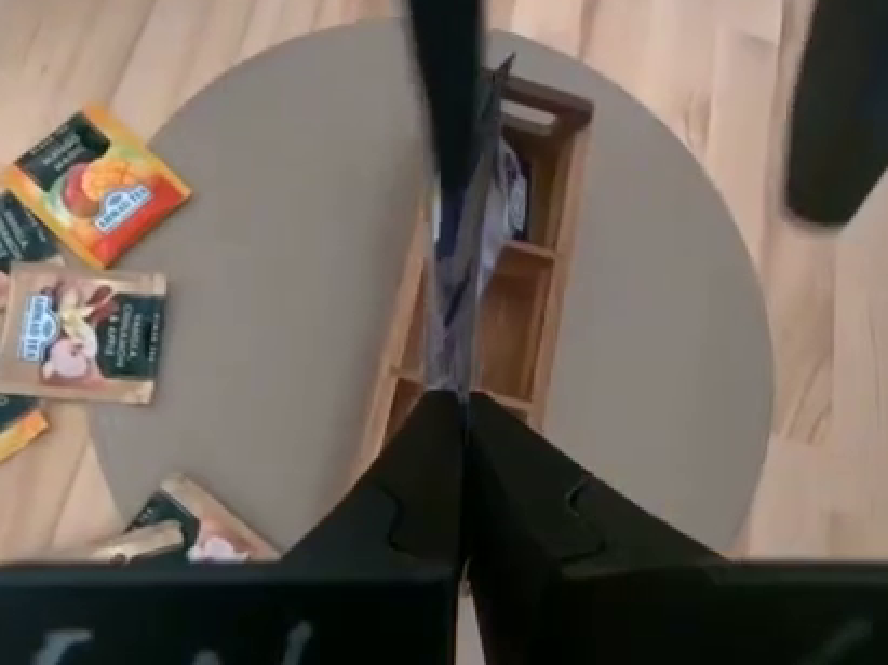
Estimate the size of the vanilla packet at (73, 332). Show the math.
Physical size ≈ 7.5 cm
Edges: (5, 327), (160, 340)
Size in the image = √((160 - 5)² + (340 - 327)²) = 156 px
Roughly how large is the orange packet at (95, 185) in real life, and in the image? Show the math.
Physical size ≈ 6.4 cm
Edges: (53, 228), (140, 141)
Size in the image = √((140 - 53)² + (228 - 141)²) = 123 px
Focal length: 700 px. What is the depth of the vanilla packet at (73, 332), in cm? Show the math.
Distance = focal length · physical size / size in the image = 700 · 7.5 / 156 = 33.7 cm
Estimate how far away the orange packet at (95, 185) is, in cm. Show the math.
Distance = focal length · physical size / size in the image = 700 · 6.4 / 123 = 36.4 cm
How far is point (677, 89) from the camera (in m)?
0.450
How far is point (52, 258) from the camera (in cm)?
35.3
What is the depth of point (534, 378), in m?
0.334
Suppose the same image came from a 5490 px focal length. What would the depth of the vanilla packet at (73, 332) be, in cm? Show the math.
Distance = focal length · physical size / size in the image = 5490 · 7.5 / 156 = 263.9 cm
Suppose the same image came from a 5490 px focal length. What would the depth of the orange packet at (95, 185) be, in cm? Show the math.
Distance = focal length · physical size / size in the image = 5490 · 6.4 / 123 = 285.7 cm
